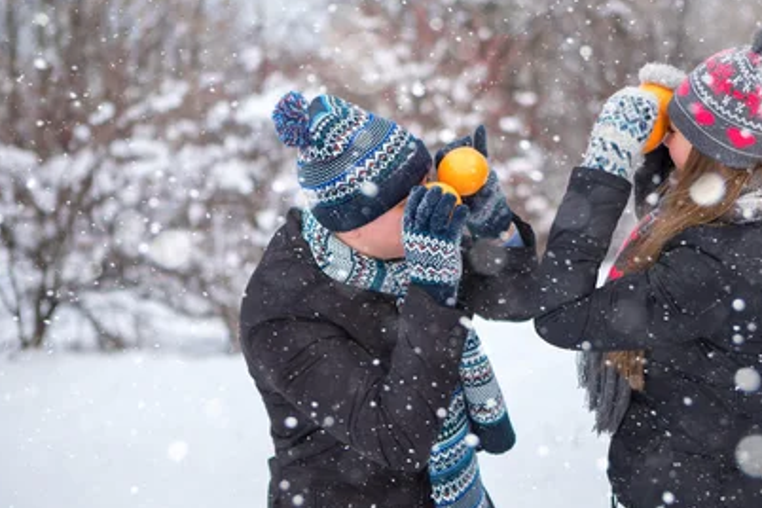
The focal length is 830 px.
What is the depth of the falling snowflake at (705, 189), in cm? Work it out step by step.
Edge pixels: (689, 189), (725, 189)
True size ≈ 8.6 cm
Size in the image = 725 - 689 = 36 px
Distance from the camera = focal length * true size / size in the image = 830 * 8.6 / 36 = 198.3 cm
